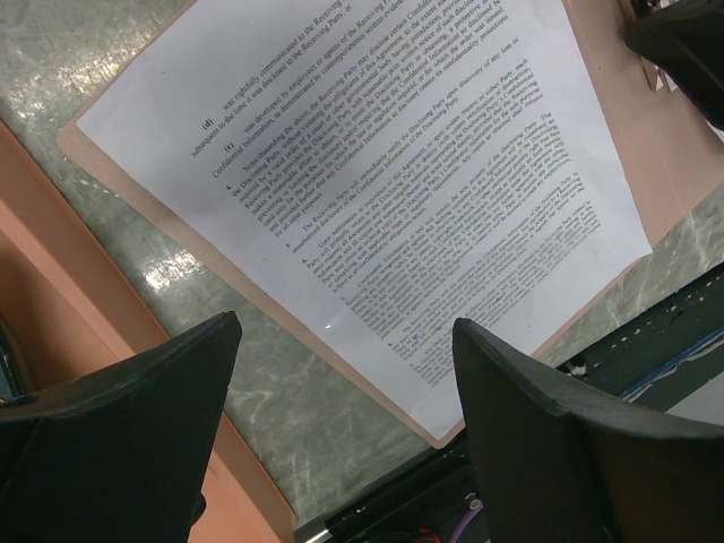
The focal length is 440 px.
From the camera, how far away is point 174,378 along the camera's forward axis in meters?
0.101

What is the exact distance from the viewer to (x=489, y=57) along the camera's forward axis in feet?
0.761

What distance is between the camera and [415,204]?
0.251 meters

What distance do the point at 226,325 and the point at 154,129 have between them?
10.8cm

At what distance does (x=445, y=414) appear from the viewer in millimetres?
324

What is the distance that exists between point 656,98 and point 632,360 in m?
0.213

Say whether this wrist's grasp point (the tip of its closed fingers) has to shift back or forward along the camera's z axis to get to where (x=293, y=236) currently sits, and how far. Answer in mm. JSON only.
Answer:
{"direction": "forward", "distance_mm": 85}

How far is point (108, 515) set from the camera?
0.250 feet

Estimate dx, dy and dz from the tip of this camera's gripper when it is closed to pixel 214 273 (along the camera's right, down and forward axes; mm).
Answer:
(-69, -18, 78)

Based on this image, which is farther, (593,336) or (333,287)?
(593,336)

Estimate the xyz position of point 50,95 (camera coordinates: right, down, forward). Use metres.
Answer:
(-0.126, -0.072, 0.177)

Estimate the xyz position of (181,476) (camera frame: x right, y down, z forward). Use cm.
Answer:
(-4.3, 4.9, 10.6)

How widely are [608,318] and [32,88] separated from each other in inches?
15.08

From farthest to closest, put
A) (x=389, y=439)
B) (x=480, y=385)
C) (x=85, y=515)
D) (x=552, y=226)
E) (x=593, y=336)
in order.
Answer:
(x=593, y=336), (x=389, y=439), (x=552, y=226), (x=480, y=385), (x=85, y=515)

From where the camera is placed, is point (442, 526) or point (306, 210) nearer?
point (306, 210)

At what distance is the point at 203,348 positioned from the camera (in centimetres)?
11.9

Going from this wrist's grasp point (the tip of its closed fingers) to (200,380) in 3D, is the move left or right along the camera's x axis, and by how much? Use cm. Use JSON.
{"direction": "left", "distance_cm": 3.6}

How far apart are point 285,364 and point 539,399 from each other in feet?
0.657

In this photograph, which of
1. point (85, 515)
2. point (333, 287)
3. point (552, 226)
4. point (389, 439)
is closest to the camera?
point (85, 515)

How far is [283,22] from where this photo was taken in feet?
0.639

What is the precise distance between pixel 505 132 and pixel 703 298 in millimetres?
264

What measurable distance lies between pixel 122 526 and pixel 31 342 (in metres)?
0.153

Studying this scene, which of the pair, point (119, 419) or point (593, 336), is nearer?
point (119, 419)

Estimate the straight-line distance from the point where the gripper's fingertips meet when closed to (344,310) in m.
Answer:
0.112

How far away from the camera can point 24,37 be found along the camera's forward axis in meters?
0.168

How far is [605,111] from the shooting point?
26.9cm

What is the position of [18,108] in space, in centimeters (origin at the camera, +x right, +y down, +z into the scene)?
(-13.7, -6.7, 17.5)
